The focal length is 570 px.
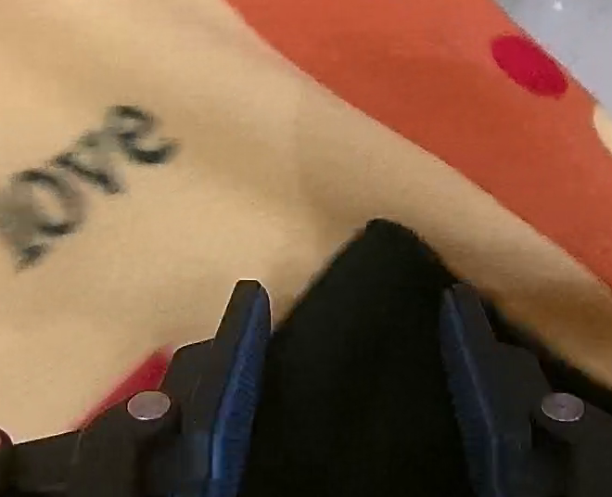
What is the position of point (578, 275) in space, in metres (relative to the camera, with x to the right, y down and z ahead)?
(0.074, 0.009, 0.144)

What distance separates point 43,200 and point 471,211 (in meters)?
0.109

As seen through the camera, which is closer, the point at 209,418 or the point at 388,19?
the point at 209,418

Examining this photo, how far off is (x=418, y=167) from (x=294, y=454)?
0.255 feet

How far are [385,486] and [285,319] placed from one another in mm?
47

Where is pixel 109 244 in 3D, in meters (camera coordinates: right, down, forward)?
(-0.049, 0.000, 0.137)

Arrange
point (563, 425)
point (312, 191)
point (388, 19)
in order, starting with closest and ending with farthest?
1. point (563, 425)
2. point (312, 191)
3. point (388, 19)

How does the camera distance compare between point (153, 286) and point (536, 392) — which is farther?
point (153, 286)

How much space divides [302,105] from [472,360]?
0.079 meters

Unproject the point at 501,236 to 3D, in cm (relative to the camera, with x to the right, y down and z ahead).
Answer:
(5.1, -0.2, 14.3)

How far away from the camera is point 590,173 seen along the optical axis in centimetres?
18.4

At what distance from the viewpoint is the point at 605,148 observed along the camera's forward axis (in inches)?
7.58

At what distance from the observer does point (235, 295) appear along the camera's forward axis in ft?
0.385

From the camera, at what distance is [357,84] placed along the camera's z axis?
16.3 centimetres

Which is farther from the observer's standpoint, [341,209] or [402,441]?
[341,209]

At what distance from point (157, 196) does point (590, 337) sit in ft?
0.406

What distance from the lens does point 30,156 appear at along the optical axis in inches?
5.21

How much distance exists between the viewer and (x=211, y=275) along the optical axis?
14.4cm

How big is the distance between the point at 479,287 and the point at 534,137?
71 millimetres

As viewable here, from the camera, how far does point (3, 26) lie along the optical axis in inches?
5.12

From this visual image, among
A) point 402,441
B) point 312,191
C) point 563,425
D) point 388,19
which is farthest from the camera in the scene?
point 388,19

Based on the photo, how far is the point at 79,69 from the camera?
0.137 metres

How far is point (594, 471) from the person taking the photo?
67 millimetres
